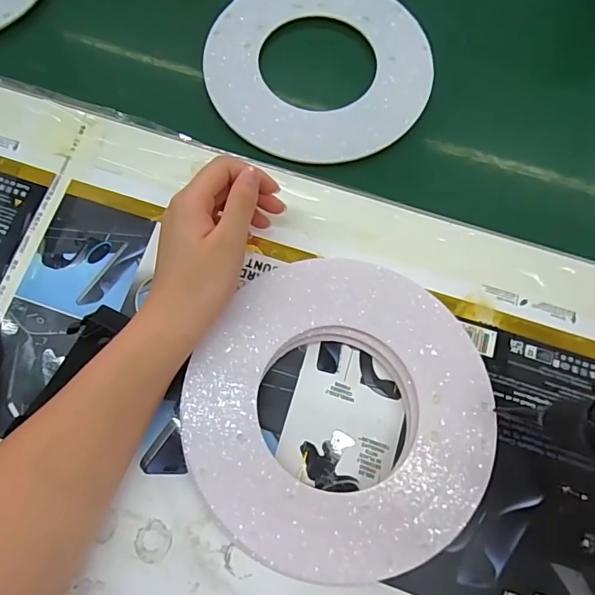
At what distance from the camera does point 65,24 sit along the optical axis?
0.431m

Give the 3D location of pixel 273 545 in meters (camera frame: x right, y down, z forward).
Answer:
(-0.015, 0.145, 0.286)

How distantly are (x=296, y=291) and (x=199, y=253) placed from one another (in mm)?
76

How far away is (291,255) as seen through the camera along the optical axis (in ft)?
1.198

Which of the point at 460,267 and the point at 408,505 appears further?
the point at 460,267

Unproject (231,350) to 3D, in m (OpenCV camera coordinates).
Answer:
(-0.045, 0.034, 0.312)

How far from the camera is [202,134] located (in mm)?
384

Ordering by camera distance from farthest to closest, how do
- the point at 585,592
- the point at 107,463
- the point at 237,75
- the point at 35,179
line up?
the point at 237,75 → the point at 35,179 → the point at 585,592 → the point at 107,463

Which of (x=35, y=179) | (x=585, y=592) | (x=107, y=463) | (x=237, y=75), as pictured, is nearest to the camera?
(x=107, y=463)

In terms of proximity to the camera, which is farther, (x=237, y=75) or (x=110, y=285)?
(x=237, y=75)

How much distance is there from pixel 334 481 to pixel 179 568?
0.373 feet

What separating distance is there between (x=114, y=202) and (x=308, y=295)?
17.0cm

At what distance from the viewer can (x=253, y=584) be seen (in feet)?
1.001

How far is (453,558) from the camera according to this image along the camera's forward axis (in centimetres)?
31.9

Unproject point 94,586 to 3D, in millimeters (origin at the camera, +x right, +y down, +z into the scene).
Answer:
(-129, 182, 295)

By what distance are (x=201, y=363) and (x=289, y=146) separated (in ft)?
0.631

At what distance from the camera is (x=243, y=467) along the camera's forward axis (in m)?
0.294

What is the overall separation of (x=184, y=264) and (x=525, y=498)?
26.7cm

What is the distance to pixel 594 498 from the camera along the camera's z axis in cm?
33.6

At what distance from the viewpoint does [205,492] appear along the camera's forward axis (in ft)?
0.949

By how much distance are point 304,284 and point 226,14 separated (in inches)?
10.78

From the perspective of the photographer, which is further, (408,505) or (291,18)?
(291,18)

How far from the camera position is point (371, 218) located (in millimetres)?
373
